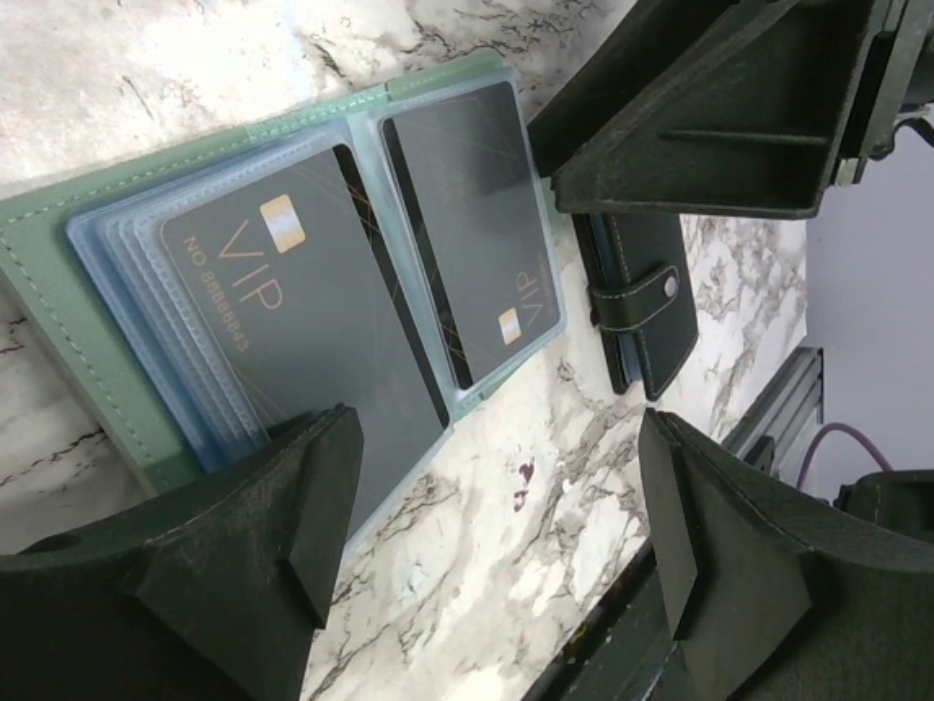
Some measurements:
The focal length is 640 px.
The left/right gap between the gripper fingers and the black card at 458,157 measures 13 millimetres left.
Relative to the jaws, the side-to-side position of the sage-green soft folding card holder at 41,268 is 78 millimetres left.
Along the gripper's pointing direction, the black card at 458,157 lies ahead of the fingertips by 84 millimetres.
From the viewpoint of this photo, the sage-green soft folding card holder at 41,268 is 110 millimetres away.
